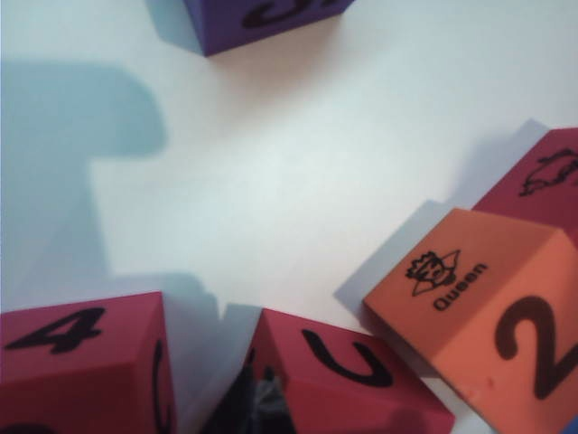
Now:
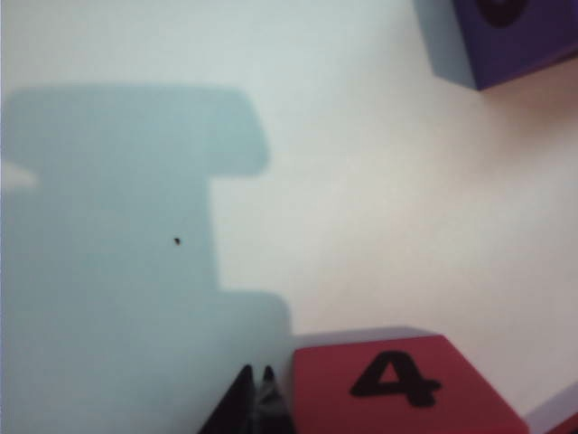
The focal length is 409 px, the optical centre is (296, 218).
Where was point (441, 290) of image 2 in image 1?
[189, 247]
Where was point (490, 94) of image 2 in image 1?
[216, 60]
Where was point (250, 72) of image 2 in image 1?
out of view
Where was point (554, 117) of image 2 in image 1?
[277, 83]
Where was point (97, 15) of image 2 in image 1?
out of view
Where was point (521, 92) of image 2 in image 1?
[245, 59]
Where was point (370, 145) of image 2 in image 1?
[101, 107]
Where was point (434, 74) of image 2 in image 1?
[160, 37]
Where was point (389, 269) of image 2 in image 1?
[136, 231]
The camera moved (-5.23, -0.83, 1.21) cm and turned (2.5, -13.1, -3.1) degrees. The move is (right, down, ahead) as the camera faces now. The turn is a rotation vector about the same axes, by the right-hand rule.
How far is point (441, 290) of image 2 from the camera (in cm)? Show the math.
Match in image 1: (189, 247)
Lens distortion: small
Without the rotation = (189, 247) rotated by (-2.5, 13.1, 3.1) degrees = (283, 261)
Shift in x = 283 - 441 = -158 px
Pixels from centre = 283 - 296 = -13 px
Depth = (focal length * move right - pixels from centre * move ahead) / shift = (409 * (-5.23) - (-13) * 1.21) / (-158) = (-2139.07 - (-15.73)) / (-158) = -2123.34 / (-158) = 13.4 cm
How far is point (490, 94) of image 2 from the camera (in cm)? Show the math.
Match in image 1: (216, 60)
Lens distortion: small
Without the rotation = (216, 60) rotated by (-2.5, 13.1, 3.1) degrees = (319, 81)
Shift in x = 319 - 490 = -171 px
Pixels from centre = 319 - 296 = 23 px
Depth = (focal length * move right - pixels from centre * move ahead) / shift = (409 * (-5.23) - 23 * 1.21) / (-171) = (-2139.07 - 27.83) / (-171) = -2166.9 / (-171) = 12.7 cm
